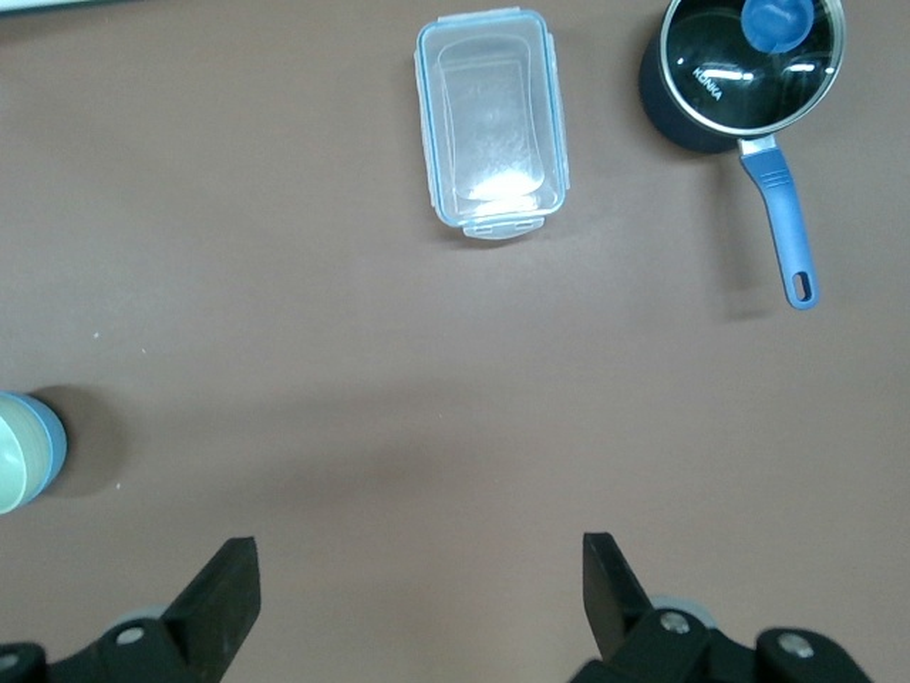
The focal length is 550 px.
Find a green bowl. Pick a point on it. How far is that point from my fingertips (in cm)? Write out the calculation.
Where the fingertips would meet: pixel (422, 544), depth ≈ 16.4 cm
Green bowl: pixel (16, 453), depth ≈ 57.1 cm
Ahead = object depth - fingertip depth = 57.1 - 16.4 = 40.7 cm
Right of the fingertips ≈ -45.3 cm
Down from the fingertips ≈ 5.5 cm
Straight-line distance = sqrt(ahead^2 + right^2 + down^2) = sqrt(40.7^2 + (-45.3)^2 + 5.5^2) = 61.1 cm
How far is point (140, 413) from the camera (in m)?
0.65
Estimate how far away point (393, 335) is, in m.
0.64
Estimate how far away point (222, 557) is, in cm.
13.2
